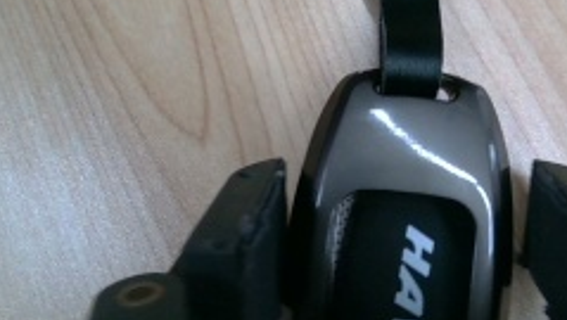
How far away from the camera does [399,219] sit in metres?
0.078

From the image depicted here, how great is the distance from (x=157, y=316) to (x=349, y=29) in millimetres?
76

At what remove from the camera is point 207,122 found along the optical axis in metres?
0.117

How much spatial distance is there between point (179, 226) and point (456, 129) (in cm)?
6.4

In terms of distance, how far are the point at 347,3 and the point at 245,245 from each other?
68 mm

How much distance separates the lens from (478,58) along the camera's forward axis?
0.109 m

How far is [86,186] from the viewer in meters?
0.119

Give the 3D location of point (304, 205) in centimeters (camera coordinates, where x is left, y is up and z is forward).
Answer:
(-0.4, -0.7, 8.1)

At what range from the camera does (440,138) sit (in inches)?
3.02

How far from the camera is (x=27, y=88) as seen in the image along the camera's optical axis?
0.125 meters

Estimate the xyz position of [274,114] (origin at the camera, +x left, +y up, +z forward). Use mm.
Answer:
(2, 10, 115)

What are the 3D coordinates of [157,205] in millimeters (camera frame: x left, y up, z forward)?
(26, -10, 116)

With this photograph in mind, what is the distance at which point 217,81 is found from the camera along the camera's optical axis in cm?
11.8

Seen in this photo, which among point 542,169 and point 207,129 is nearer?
point 542,169

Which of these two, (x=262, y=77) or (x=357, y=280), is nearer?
(x=357, y=280)

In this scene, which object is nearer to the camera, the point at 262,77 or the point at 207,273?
the point at 207,273

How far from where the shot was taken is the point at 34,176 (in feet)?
0.398

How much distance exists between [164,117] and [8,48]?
4.0 cm

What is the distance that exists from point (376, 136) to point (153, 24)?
0.220 ft

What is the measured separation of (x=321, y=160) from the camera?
0.080 meters

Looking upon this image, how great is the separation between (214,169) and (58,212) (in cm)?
3.5
